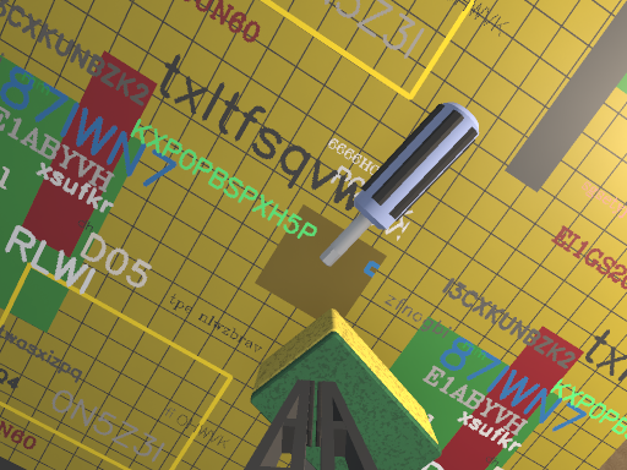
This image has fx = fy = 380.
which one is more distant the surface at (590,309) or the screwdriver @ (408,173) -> The surface at (590,309).
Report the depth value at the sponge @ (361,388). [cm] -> 21.1 centimeters.
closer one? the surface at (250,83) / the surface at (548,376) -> The surface at (250,83).
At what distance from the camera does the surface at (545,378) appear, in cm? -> 25.0 centimeters.
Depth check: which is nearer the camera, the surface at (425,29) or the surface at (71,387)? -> The surface at (425,29).
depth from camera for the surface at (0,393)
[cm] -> 26.0 centimeters.
